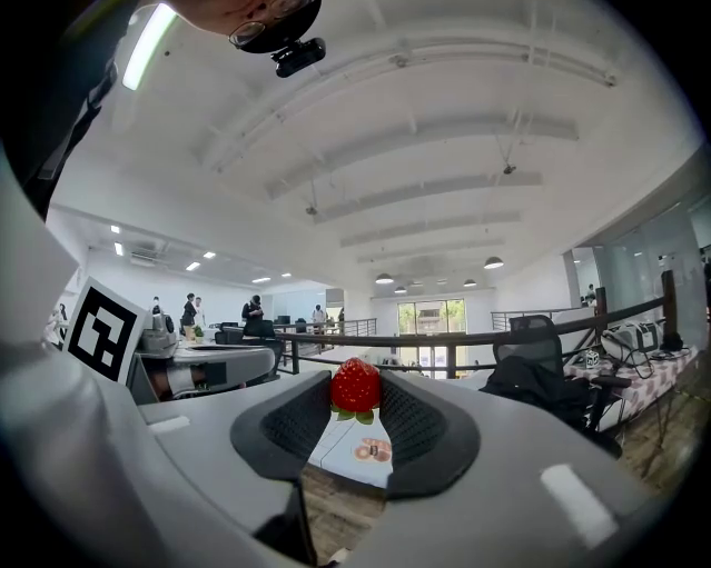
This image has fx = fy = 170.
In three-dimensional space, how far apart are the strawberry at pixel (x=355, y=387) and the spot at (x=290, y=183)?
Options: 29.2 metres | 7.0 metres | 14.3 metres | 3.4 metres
3.4 metres
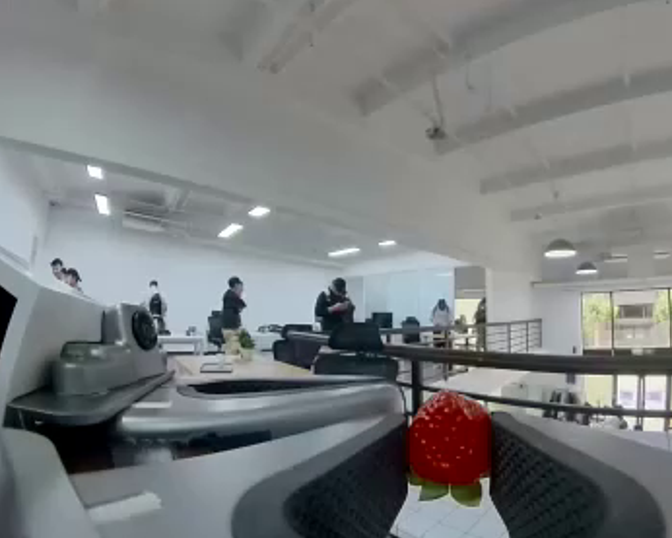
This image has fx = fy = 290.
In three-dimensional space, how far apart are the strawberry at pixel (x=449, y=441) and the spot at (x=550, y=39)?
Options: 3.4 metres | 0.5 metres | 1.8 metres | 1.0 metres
3.4 metres
